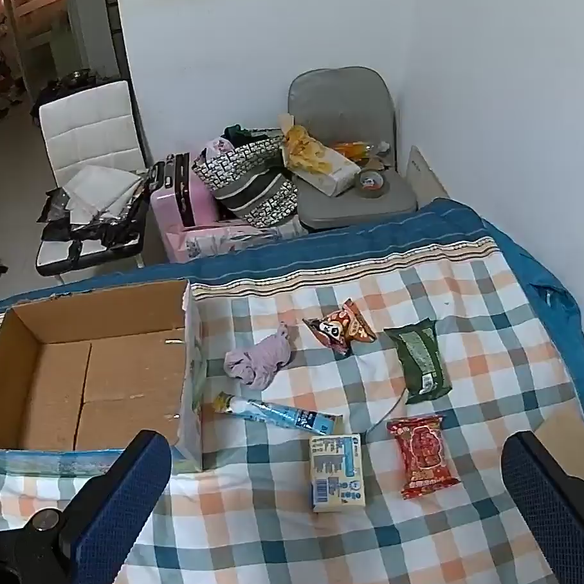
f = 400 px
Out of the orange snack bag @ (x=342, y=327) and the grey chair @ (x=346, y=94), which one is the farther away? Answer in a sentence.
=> The grey chair lies farther out.
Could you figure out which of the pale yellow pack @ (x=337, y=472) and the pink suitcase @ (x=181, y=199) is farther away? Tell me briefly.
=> the pink suitcase
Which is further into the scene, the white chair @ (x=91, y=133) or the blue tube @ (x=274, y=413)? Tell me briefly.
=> Farther: the white chair
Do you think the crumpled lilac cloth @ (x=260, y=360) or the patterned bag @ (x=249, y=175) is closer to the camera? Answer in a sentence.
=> The nearer one is the crumpled lilac cloth.
